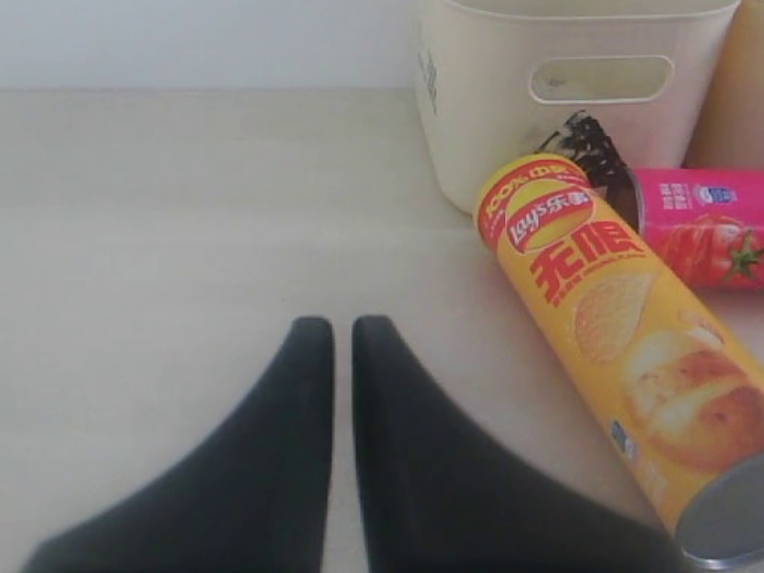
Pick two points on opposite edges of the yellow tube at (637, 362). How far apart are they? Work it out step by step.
True size ≈ 6.4 cm
Endpoints: (585, 397), (711, 314)
Apparent size = √((711 − 585)² + (397 − 314)²) = 151 px
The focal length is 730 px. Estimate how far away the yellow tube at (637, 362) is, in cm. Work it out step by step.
Depth = focal length × true size / apparent size = 730 × 6.4 / 151 = 30.9 cm
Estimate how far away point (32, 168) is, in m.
0.577
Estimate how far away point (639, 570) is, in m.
0.051
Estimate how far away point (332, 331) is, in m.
0.108
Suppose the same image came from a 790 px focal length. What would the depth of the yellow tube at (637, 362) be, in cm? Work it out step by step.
Depth = focal length × true size / apparent size = 790 × 6.4 / 151 = 33.5 cm
